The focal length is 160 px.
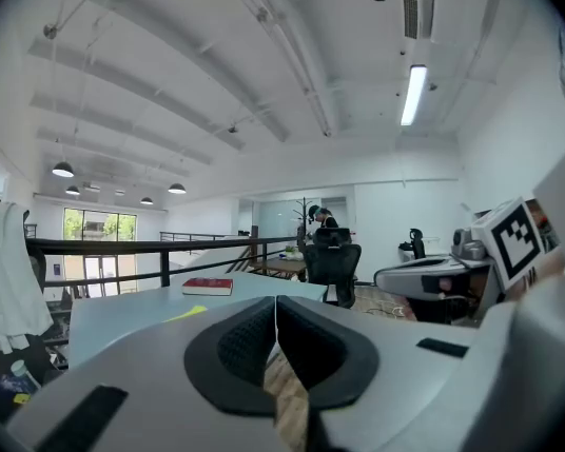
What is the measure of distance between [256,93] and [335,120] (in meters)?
1.77

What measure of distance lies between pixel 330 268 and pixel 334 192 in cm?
322.9

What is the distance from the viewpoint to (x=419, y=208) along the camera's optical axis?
288.0 cm

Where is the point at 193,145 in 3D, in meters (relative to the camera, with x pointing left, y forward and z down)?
(2.716, 4.146, -2.457)

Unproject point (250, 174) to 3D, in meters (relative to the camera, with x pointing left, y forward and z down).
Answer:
(0.980, 4.662, -1.586)

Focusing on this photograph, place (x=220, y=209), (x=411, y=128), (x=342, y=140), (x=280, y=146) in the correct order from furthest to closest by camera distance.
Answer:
1. (x=220, y=209)
2. (x=280, y=146)
3. (x=342, y=140)
4. (x=411, y=128)

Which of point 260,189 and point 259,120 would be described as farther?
point 260,189

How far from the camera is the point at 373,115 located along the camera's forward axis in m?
2.76

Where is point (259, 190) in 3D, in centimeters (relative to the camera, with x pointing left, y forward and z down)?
(65.4, 449.7, -104.1)

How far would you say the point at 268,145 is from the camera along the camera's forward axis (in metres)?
4.46

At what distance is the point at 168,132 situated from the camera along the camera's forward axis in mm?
3267

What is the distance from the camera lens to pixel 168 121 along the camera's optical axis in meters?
2.89

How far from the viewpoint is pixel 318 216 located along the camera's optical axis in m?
2.27

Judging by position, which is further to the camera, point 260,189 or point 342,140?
point 260,189

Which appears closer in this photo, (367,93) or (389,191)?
(367,93)

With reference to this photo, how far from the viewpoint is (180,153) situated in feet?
13.32

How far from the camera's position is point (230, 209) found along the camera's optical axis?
4926 millimetres

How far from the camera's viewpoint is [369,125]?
10.314ft

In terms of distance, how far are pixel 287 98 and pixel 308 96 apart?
2.050ft

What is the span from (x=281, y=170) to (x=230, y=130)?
78.27 inches

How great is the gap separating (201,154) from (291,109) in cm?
340.3

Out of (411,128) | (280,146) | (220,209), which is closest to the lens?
(411,128)

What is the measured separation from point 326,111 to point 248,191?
3.00m
